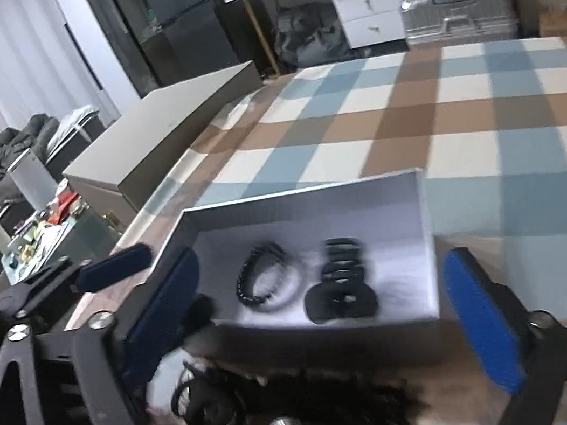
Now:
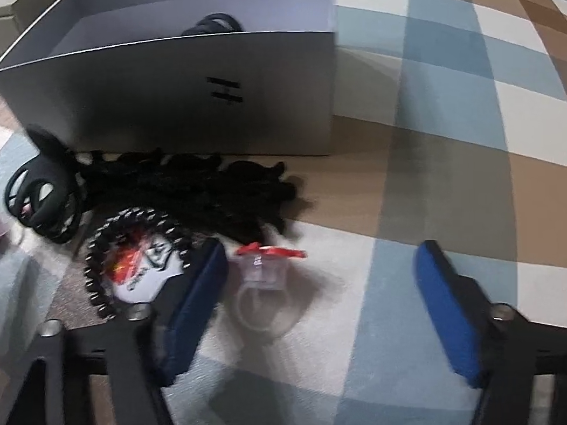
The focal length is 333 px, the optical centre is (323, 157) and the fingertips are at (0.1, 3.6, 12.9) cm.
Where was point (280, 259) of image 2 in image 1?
out of view
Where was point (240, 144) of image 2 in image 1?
[370, 365]
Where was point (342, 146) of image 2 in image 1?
[452, 353]
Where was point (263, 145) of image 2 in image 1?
[389, 364]
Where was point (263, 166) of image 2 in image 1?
[391, 386]
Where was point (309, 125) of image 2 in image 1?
[425, 352]
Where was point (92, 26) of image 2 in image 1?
[214, 239]
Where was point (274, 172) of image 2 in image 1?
[399, 391]
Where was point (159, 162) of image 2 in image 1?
[304, 381]
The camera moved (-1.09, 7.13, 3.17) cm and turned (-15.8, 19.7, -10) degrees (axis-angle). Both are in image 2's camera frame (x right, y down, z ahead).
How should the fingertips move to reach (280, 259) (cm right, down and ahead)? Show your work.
Match in image 1: out of view, so can't triangulate
Depth by eye: about 10.7 cm
Right of the camera = (x - centre x) * depth / focal length = (280 - 323) * 10.7 / 333 = -1.4 cm
Down from the camera = (y - centre y) * depth / focal length = (259 - 157) * 10.7 / 333 = 3.3 cm
Offset = (right, down, depth) - fingertips = (-1.4, 3.3, 10.7) - (0.1, 3.6, 12.9) = (-1.5, -0.3, -2.2) cm
Would closing now pinch that exact spot? yes
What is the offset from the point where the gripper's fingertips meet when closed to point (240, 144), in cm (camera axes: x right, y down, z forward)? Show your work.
Match in image 1: (370, 365)
Lens distortion: too large to triangulate
Depth by eye: about 14.4 cm
Right of the camera = (x - centre x) * depth / focal length = (240 - 323) * 14.4 / 333 = -3.6 cm
Down from the camera = (y - centre y) * depth / focal length = (144 - 157) * 14.4 / 333 = -0.6 cm
Offset = (right, down, depth) - fingertips = (-3.6, -0.6, 14.4) - (0.1, 3.6, 12.9) = (-3.7, -4.2, 1.5) cm
Would closing now pinch that exact spot? no
